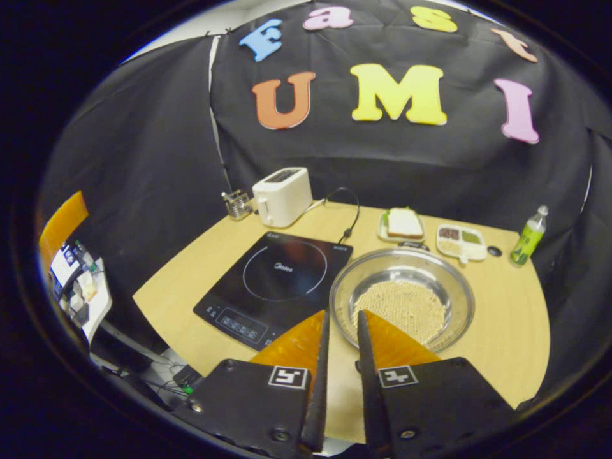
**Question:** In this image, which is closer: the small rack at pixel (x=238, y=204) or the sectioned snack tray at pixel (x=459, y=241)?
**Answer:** That would be the sectioned snack tray.

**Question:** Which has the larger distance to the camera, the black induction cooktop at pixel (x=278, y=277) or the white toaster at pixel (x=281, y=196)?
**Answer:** The white toaster sits farther back.

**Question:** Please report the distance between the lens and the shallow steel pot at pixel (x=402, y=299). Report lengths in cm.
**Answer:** The depth is 38.8 centimetres.

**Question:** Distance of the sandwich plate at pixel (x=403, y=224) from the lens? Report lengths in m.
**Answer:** 0.576 metres, roughly.

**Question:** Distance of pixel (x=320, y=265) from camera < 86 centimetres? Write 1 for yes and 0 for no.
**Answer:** 1

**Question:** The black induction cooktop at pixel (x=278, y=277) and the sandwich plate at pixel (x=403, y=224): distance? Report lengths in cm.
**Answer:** About 40.8 centimetres.

